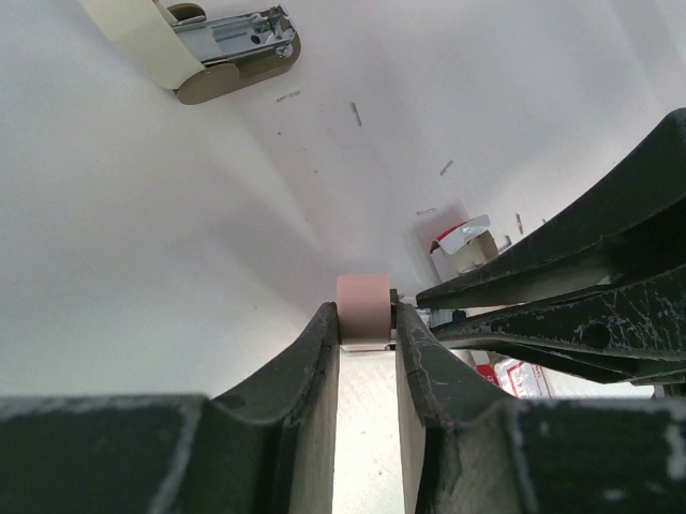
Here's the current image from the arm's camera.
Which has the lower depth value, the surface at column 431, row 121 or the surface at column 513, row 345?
surface at column 513, row 345

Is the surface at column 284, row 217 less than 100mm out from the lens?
No

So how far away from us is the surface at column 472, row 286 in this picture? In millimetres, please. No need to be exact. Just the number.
166

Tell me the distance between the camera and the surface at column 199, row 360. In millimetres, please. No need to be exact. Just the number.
177

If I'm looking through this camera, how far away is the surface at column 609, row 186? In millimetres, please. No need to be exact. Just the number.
123

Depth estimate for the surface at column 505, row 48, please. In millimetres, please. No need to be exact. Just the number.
287

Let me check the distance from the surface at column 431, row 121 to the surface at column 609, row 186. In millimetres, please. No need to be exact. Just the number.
139

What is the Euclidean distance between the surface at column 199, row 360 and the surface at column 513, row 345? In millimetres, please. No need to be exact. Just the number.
120

